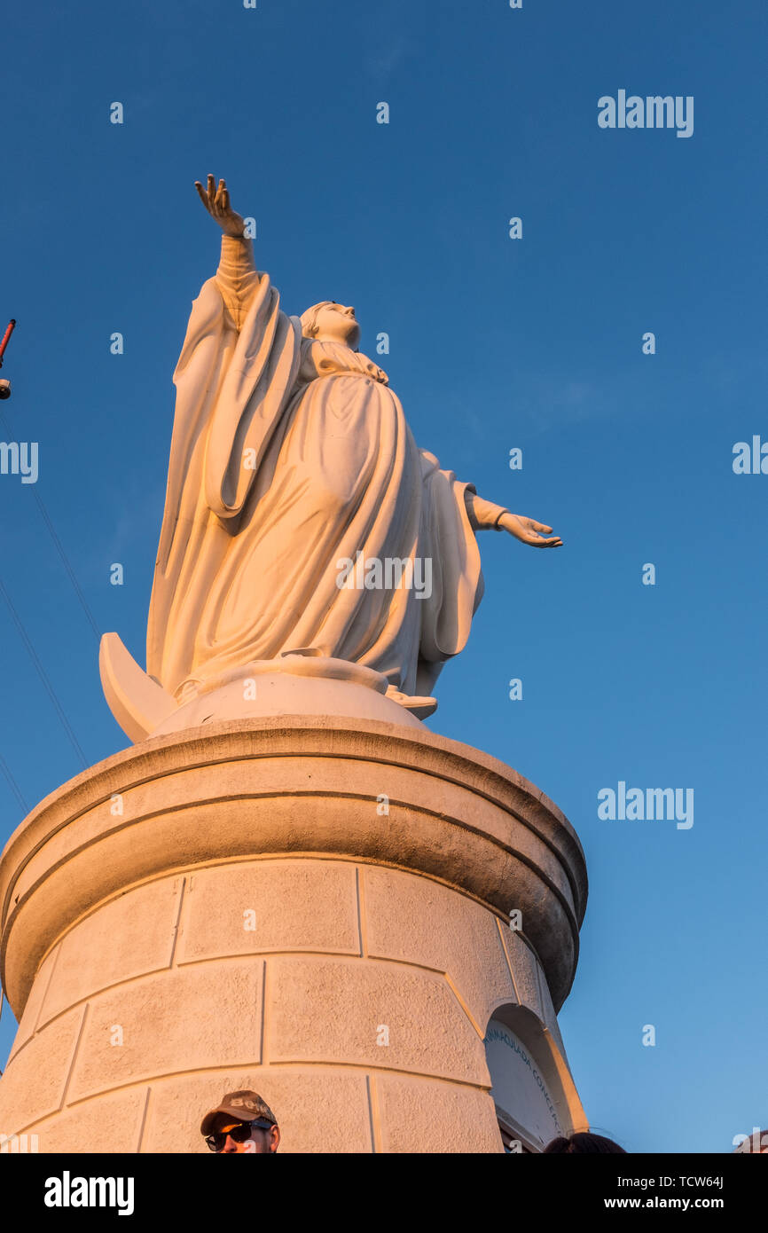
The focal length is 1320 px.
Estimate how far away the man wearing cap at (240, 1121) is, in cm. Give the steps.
Edges: (199, 1129), (279, 1129)
Actual size ~ 23.2 cm
Apparent size = 279 - 199 = 80 px
Distance from the camera = focal length * actual size / apparent size = 1320 * 23.2 / 80 = 382.8 cm
